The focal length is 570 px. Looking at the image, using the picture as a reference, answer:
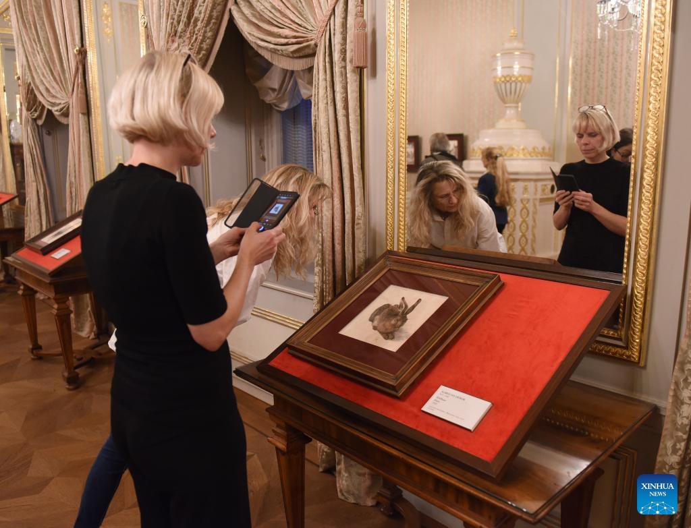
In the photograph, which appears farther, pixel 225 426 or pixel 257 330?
pixel 257 330

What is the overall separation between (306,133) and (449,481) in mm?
3045

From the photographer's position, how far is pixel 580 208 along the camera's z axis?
76.7 inches

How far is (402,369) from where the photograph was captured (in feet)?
5.67

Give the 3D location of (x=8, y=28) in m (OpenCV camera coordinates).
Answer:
(-4.66, -3.26, 7.92)

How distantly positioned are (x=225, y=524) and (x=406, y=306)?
35.8 inches

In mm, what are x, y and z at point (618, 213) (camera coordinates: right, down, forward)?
(894, -166, 1875)

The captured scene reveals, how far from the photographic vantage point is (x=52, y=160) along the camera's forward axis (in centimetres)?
720

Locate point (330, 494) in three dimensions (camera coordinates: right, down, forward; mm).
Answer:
(-76, 1158, 2875)

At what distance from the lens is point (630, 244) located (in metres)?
1.85

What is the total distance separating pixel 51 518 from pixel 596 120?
9.46 ft

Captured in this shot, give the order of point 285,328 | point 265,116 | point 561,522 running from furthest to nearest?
point 265,116 > point 285,328 > point 561,522

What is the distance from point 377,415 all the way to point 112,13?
4.67 metres

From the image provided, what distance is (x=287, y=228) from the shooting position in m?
2.31

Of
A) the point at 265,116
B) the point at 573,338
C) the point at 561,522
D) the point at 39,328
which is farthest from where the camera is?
the point at 39,328

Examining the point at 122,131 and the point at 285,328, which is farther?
the point at 285,328

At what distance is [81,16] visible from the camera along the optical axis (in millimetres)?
5070

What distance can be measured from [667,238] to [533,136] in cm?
55

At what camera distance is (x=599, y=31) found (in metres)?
1.80

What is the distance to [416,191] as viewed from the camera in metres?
2.48

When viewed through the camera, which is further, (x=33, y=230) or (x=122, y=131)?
(x=33, y=230)

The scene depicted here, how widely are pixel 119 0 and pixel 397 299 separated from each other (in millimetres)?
4223

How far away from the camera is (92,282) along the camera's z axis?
4.71ft
